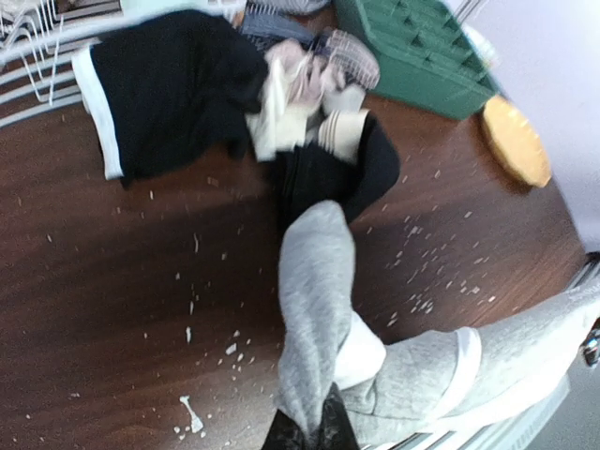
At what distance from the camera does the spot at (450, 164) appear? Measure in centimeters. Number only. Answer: 41.1
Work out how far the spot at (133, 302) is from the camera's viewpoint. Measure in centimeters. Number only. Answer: 23.1
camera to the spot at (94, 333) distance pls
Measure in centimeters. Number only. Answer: 21.0
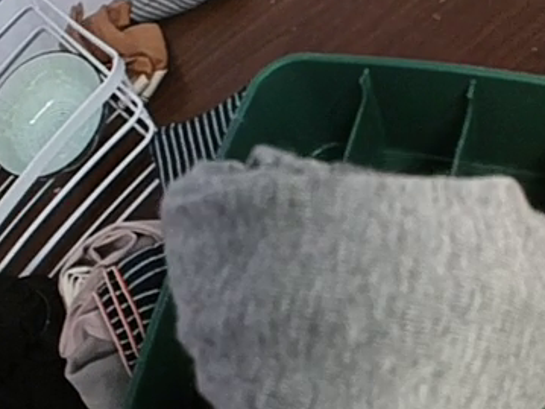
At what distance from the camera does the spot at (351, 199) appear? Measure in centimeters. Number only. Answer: 5.9
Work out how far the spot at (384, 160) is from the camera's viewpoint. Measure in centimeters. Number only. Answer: 32.4
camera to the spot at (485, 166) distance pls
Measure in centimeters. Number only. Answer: 29.6
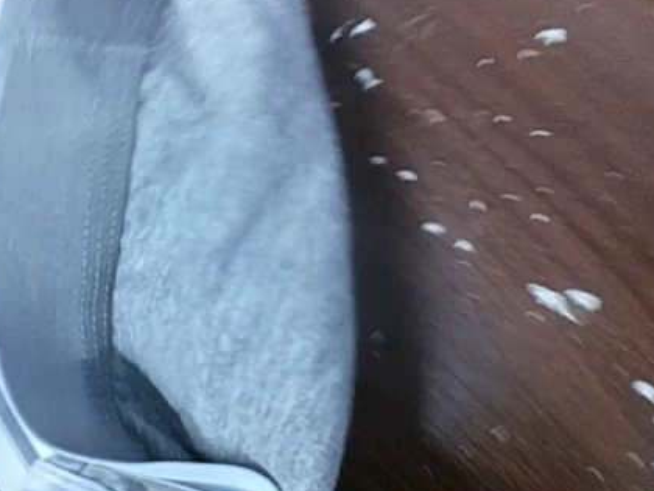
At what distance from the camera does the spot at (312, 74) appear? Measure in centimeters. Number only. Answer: 13.7
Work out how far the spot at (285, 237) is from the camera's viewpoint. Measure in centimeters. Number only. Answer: 12.9
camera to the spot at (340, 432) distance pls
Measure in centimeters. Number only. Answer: 11.6
